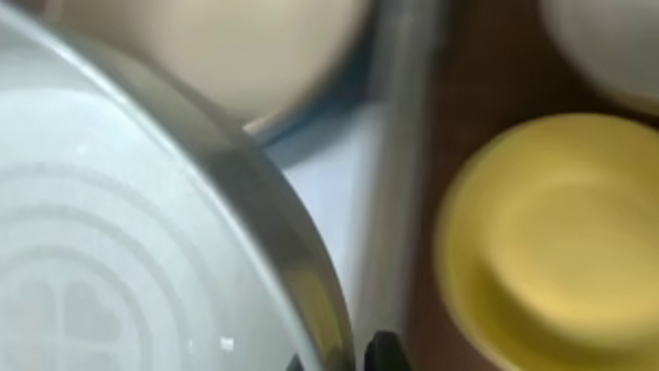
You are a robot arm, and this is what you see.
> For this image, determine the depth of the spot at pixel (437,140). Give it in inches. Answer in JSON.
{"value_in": 14.8}
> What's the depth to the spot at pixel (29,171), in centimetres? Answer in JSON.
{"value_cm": 12.6}
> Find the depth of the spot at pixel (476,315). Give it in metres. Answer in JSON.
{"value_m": 0.331}
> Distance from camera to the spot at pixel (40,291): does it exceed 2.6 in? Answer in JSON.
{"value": true}
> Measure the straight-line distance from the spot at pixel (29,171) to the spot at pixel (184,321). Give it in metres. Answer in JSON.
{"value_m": 0.038}
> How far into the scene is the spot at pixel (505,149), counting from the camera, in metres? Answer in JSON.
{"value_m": 0.340}
